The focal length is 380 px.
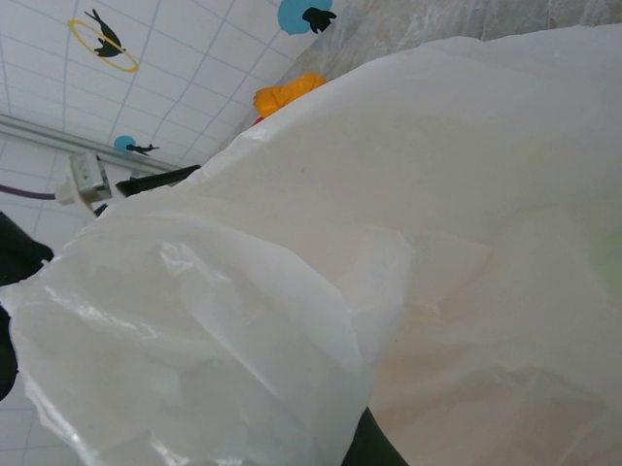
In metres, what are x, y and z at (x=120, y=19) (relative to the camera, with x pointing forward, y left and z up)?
(0.527, 0.273, 0.300)

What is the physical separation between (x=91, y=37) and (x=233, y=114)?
0.249 m

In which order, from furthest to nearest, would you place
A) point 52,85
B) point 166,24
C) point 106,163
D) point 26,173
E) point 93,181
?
point 106,163 > point 26,173 > point 52,85 > point 166,24 > point 93,181

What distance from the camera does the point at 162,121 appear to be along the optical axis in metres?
0.755

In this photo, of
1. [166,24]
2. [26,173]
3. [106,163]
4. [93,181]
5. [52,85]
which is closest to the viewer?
[93,181]

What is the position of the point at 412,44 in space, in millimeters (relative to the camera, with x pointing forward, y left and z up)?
(339, -88, 170)

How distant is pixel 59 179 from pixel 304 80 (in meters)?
0.675

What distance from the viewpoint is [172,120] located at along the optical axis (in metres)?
0.750

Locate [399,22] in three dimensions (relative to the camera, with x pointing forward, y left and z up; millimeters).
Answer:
(361, -82, 202)

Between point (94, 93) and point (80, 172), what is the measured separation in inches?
15.91

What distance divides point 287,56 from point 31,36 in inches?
15.03

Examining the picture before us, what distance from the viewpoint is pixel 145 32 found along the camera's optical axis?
54.5 centimetres

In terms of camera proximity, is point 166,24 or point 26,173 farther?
point 26,173

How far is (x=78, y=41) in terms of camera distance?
22.29 inches

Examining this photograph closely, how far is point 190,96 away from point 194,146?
17.0 centimetres

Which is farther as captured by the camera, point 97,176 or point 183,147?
point 183,147

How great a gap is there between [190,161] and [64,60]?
1.098 feet

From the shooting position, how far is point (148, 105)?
0.706 metres

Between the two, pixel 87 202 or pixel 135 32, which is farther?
pixel 135 32

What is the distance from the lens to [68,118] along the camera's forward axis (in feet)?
2.474

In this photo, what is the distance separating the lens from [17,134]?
0.758 metres

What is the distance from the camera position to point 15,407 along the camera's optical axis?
68.2cm

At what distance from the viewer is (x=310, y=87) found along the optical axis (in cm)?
38.4
